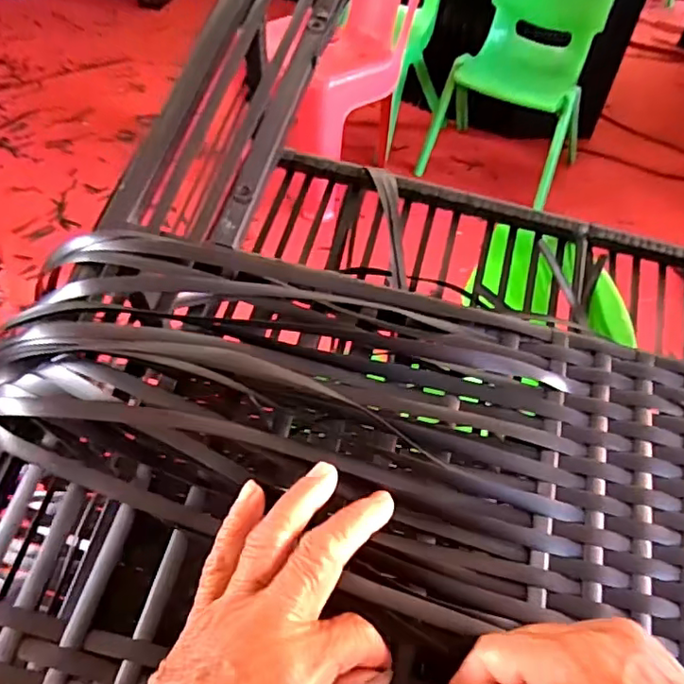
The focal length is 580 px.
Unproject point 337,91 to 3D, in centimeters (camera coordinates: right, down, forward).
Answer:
(-0.6, -52.4, 130.4)

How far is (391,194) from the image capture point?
579 mm

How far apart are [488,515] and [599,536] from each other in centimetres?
5.6

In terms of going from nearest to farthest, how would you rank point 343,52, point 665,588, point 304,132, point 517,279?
point 665,588
point 517,279
point 304,132
point 343,52

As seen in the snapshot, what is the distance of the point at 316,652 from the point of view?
0.647ft

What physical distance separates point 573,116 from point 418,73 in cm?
45.1

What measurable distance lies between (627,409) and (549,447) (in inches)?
2.01

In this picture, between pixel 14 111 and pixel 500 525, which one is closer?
pixel 500 525

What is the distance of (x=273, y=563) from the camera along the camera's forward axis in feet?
0.724

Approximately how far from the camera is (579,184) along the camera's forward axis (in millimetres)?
1842

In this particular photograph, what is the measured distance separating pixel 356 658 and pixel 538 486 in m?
0.126

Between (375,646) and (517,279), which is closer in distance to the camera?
(375,646)

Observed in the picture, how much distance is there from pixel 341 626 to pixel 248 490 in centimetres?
7.1

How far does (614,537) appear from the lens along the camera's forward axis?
26.9 centimetres

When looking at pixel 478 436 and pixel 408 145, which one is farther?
pixel 408 145

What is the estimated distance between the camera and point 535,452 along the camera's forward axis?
0.290 meters

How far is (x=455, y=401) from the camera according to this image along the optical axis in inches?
11.85

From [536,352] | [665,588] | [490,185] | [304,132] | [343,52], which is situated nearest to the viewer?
[665,588]

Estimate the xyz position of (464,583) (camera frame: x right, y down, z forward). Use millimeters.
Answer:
(57, 113, 257)

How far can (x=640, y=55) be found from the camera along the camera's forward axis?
2.310m

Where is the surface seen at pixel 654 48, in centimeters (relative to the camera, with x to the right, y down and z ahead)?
(120.3, -110.9, 233.7)

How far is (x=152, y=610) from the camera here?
9.52 inches

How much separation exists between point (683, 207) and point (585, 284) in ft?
4.630
